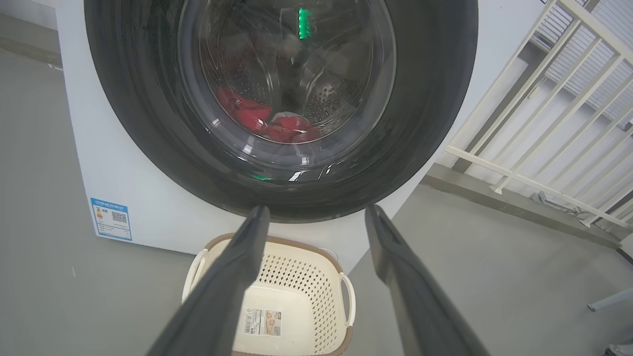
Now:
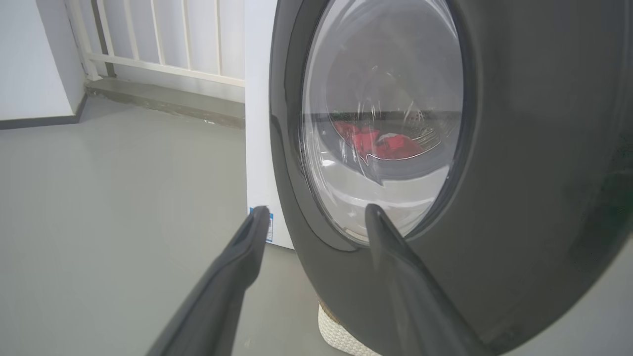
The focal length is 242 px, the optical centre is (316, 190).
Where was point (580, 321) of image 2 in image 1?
[447, 290]
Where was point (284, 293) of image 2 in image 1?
[144, 307]
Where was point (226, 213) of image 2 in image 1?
[65, 202]
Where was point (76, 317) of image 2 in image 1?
out of view
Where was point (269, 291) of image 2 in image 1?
[122, 307]
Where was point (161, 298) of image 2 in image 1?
out of view
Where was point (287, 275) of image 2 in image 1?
[152, 282]
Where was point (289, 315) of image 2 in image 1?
[149, 335]
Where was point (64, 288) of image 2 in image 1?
out of view
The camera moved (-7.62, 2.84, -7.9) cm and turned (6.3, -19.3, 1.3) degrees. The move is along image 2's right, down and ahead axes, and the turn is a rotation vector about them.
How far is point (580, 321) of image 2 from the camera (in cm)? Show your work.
Match in image 1: (447, 290)
Lens distortion: too large to triangulate
Depth by eye ≈ 67.1 cm
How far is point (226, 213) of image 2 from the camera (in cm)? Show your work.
Match in image 1: (65, 202)
Lens distortion: too large to triangulate
Depth by eye ≈ 71.3 cm
